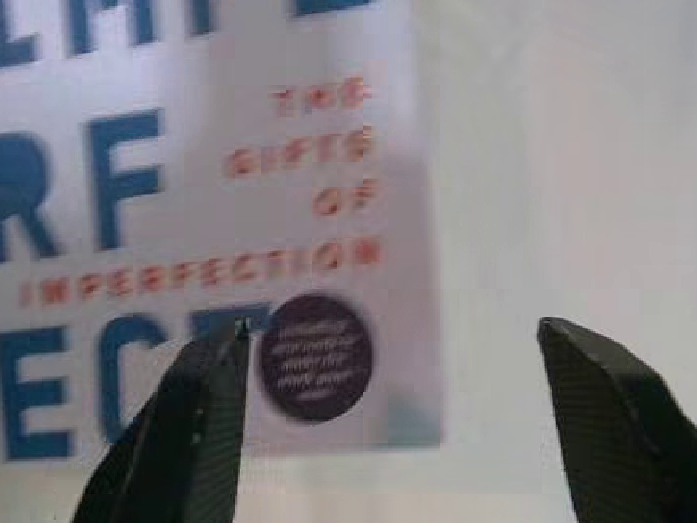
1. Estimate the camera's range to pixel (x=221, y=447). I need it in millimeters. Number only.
84
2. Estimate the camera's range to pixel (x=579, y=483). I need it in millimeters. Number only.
93
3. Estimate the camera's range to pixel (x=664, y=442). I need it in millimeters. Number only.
75
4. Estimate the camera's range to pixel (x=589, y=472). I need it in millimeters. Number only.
90
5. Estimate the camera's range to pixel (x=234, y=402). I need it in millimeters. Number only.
93
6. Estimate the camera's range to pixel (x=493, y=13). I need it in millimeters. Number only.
203
